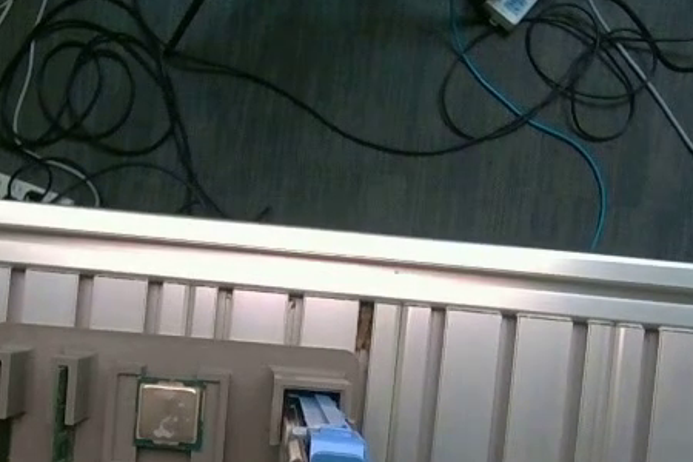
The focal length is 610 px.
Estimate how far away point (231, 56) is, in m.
1.17
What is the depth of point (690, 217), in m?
1.15
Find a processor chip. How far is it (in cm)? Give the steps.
Pixel: (168, 418)
Edges: (166, 447), (171, 381)
Size in the image = sqrt((171 - 166)^2 + (447 - 381)^2) = 66 px
True size ≈ 3.5 cm
Distance = focal length * true size / size in the image = 610 * 3.5 / 66 = 32.3 cm
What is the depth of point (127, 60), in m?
1.19
